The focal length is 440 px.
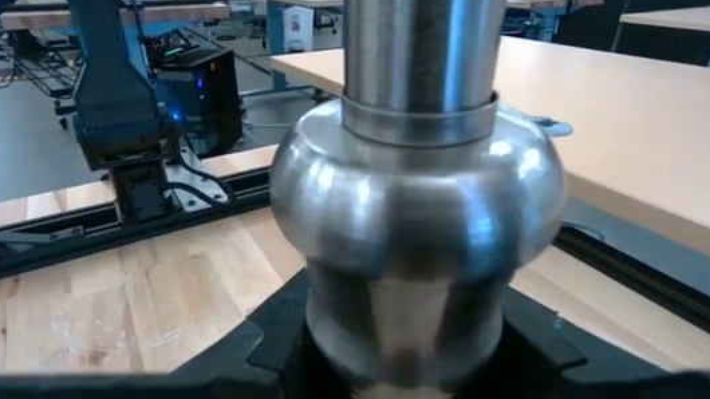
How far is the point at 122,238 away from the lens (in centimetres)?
46.2

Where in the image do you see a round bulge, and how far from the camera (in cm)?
[417,201], 5.6 cm

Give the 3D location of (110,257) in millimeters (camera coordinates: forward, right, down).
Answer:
(442, -255, 61)

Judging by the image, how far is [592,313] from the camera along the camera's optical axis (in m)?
0.372

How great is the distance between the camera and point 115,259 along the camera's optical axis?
0.442 metres

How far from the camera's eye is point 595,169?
46.2 cm

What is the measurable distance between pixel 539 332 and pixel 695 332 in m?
0.396

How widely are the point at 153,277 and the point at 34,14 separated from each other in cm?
161.1

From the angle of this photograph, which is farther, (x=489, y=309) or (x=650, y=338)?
(x=650, y=338)

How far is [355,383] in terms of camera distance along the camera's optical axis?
0.069 meters

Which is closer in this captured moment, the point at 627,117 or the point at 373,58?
the point at 373,58

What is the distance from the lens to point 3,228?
18.20 inches

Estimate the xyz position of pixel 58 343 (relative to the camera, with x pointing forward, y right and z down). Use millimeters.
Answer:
(341, -241, 117)

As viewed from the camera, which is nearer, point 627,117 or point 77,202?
point 77,202

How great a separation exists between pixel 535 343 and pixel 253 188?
1.695 ft

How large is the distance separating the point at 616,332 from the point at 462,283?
36.9 centimetres

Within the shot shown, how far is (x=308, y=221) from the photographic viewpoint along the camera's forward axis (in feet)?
0.201

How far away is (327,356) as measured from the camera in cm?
7.1
